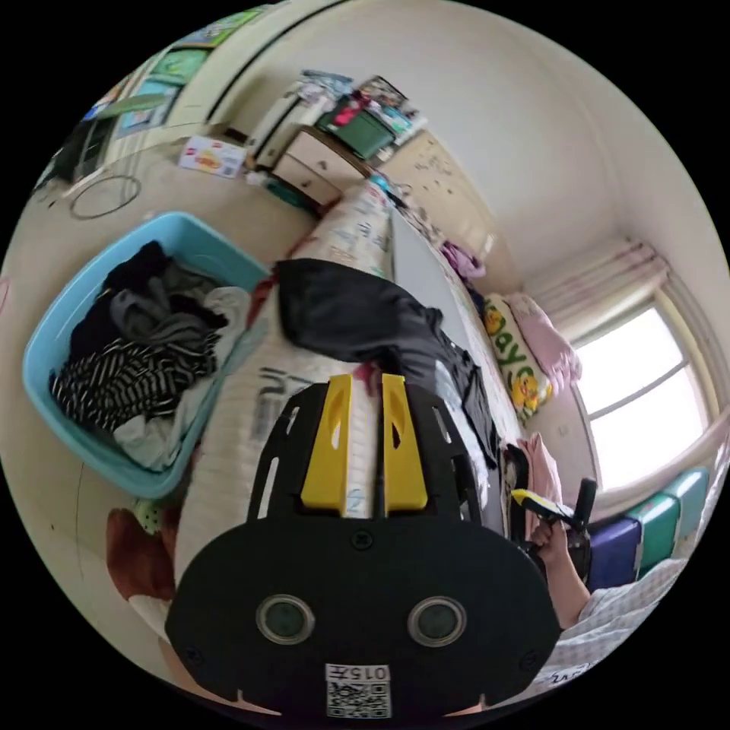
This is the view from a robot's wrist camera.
measured depth of point (x=460, y=458): 0.073 m
measured depth of point (x=261, y=216): 0.888 m
measured depth of point (x=439, y=357): 0.410 m
measured depth of point (x=241, y=420): 0.170 m
measured depth of point (x=537, y=380): 1.077 m
measured depth of point (x=309, y=470): 0.070 m
viewer distance to point (x=513, y=520): 0.453 m
est. distance point (x=261, y=216) to point (x=460, y=458): 1.346 m
